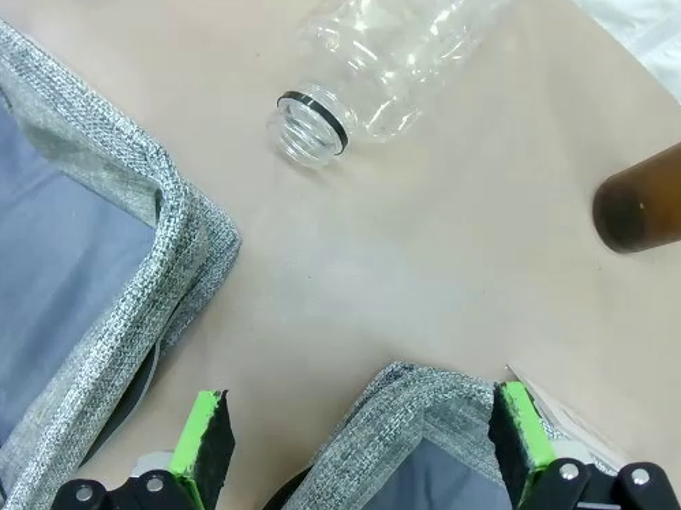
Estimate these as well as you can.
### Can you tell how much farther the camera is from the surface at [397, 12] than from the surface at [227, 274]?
Around 4.0 centimeters.

